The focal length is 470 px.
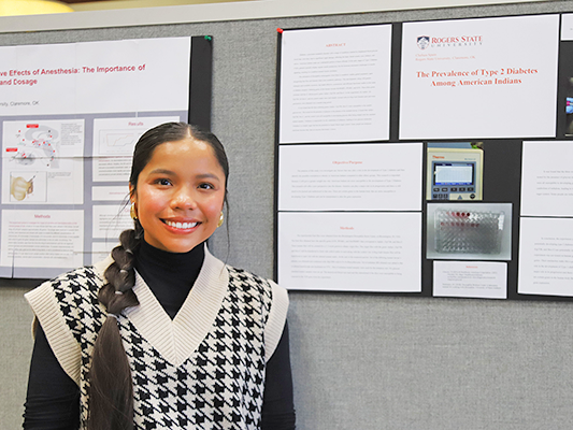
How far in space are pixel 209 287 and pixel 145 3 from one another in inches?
66.7

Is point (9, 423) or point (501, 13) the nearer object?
point (501, 13)

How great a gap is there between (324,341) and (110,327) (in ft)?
1.57

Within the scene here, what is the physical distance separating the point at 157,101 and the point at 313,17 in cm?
42

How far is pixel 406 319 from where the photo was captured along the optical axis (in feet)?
3.46

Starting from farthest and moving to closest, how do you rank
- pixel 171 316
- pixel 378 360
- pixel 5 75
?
pixel 5 75, pixel 378 360, pixel 171 316

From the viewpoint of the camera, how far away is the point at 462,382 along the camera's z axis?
1.02 metres

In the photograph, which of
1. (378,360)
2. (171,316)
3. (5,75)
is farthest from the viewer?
(5,75)

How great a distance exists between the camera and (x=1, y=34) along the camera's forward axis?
127cm

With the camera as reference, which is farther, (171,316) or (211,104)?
(211,104)

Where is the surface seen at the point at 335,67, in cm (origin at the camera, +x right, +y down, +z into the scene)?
(12, -34, 109)

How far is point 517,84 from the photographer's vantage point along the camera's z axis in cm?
100

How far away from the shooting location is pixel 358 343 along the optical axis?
3.52ft

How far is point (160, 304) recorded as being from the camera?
892mm

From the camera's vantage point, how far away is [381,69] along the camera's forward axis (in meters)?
1.07

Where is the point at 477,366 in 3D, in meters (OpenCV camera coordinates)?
(0.43, 0.34, 1.02)

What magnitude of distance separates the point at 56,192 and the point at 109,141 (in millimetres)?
190

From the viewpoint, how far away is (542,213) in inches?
38.8

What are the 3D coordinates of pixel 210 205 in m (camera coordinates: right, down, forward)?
(-0.14, -0.02, 0.86)

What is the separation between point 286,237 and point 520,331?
56 centimetres

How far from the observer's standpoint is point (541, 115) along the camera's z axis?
0.99 m

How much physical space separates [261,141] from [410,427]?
74cm

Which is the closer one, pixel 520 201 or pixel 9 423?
pixel 520 201
